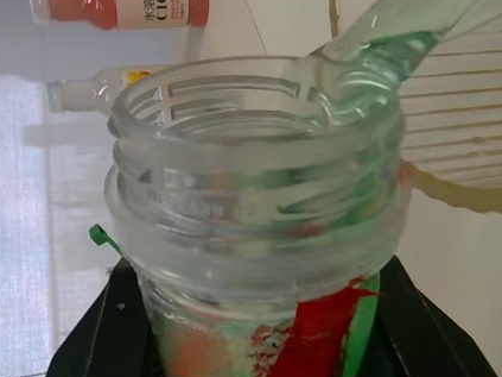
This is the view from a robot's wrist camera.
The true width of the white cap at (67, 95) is 4 centimeters.
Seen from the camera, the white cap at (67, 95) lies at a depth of 56 centimeters.
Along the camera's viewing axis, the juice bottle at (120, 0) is 51 centimeters out.
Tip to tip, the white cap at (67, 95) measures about 6 centimeters.
